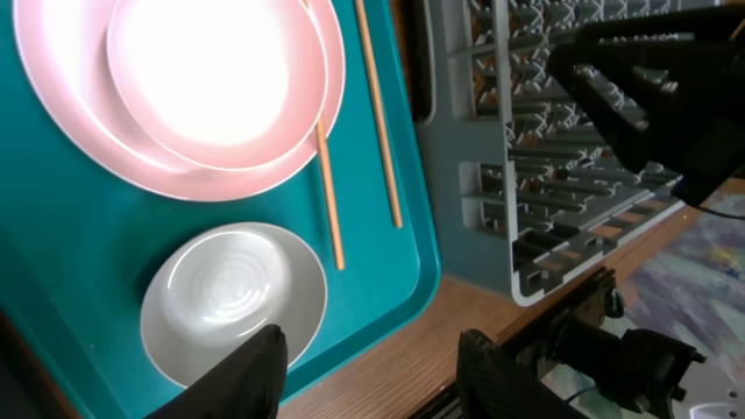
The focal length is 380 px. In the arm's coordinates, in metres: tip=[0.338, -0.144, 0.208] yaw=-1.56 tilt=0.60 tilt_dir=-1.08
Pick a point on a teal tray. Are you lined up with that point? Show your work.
Teal tray: at (91, 232)
Spot straight below the gripper: (219, 206)
Gap right in the picture ≈ -0.077 m
Gap up in the picture ≈ -0.010 m
Picture right, in the arm's axes = (cos(yaw), sin(yaw)) = (cos(-1.56), sin(-1.56)) = (0.011, -1.000)
Picture up, in the arm's axes = (-sin(yaw), cos(yaw)) = (1.000, 0.011)
Move = gap right × picture right + gap up × picture up = -0.077 × (0.011, -1.000) + (-0.010) × (1.000, 0.011) = (-0.011, 0.077) m
Target = tip + move = (0.338, -0.144) + (-0.011, 0.077) = (0.327, -0.067) m
Distance to move = √((-0.011)² + 0.077²) = 0.078 m
Lined up (within 0.02 m)? 0.078 ≥ 0.02, so no
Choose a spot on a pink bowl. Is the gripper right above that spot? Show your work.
Pink bowl: at (224, 100)
Spot straight below the gripper: (219, 206)
Gap right in the picture ≈ 0.007 m
Gap up in the picture ≈ 0.074 m
Picture right, in the arm's axes = (cos(yaw), sin(yaw)) = (cos(-1.56), sin(-1.56)) = (0.011, -1.000)
Picture up, in the arm's axes = (-sin(yaw), cos(yaw)) = (1.000, 0.011)
Move = gap right × picture right + gap up × picture up = 0.007 × (0.011, -1.000) + 0.074 × (1.000, 0.011) = (0.074, -0.006) m
Target = tip + move = (0.338, -0.144) + (0.074, -0.006) = (0.412, -0.150) m
Distance to move = √(0.074² + (-0.006)²) = 0.074 m
Lined up (within 0.02 m)? 0.074 ≥ 0.02, so no
